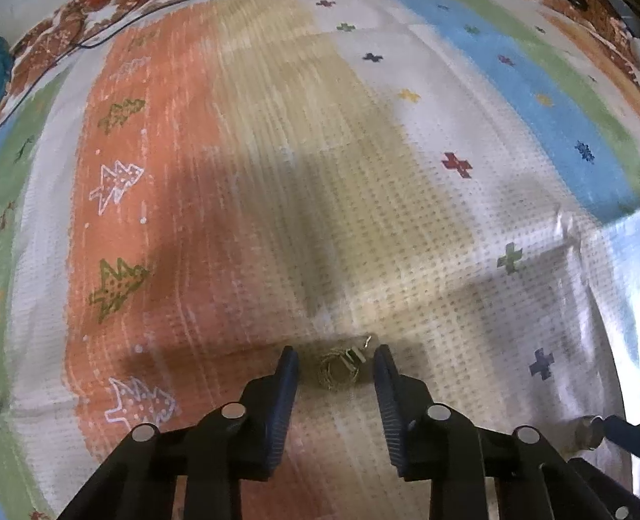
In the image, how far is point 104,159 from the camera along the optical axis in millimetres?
158

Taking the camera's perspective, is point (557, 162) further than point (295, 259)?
Yes

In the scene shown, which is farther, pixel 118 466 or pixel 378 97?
pixel 378 97

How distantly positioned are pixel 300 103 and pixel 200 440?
0.576 ft

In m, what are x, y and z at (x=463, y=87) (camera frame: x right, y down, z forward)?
(0.101, -0.127, 0.176)

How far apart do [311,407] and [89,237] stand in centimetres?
15.4

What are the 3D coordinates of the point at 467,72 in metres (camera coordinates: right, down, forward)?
(0.112, -0.150, 0.184)

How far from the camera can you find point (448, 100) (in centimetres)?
16.9

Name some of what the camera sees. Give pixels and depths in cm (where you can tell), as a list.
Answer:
- ring [589, 433]
- patterned cloth [281, 179]: 14.7 cm

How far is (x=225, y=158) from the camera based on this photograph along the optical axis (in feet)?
0.506

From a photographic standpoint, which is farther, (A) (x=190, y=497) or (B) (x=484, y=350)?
(B) (x=484, y=350)

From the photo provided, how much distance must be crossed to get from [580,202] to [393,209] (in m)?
0.134

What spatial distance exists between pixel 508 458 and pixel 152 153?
8.50 inches

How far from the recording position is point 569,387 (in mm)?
105

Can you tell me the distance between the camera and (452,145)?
0.152 metres

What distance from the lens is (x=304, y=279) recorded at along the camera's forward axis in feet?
0.420

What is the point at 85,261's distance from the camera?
0.135m

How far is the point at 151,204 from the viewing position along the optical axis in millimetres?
146
